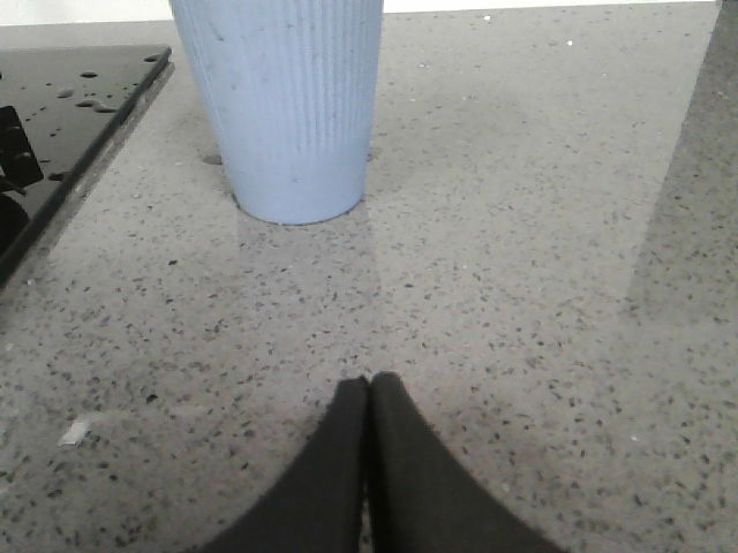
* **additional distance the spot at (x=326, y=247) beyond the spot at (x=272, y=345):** 4.3 cm
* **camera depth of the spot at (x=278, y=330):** 18.3 cm
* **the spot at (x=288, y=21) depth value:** 17.4 cm
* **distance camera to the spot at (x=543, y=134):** 30.1 cm
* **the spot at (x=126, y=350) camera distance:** 17.8 cm
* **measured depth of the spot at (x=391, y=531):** 7.4 cm
